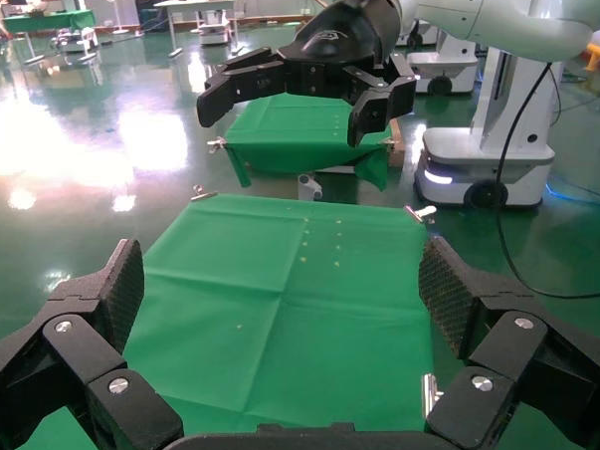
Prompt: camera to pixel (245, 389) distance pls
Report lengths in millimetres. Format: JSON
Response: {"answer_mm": 662}

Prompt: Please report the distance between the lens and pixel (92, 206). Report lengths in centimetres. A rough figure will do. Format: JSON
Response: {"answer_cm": 252}

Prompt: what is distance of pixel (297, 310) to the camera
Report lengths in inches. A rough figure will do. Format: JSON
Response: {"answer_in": 32}

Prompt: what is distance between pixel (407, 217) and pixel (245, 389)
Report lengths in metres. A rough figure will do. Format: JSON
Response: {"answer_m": 0.63}

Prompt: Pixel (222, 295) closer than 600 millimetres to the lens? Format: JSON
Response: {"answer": false}

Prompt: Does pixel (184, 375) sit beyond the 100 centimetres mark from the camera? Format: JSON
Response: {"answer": false}

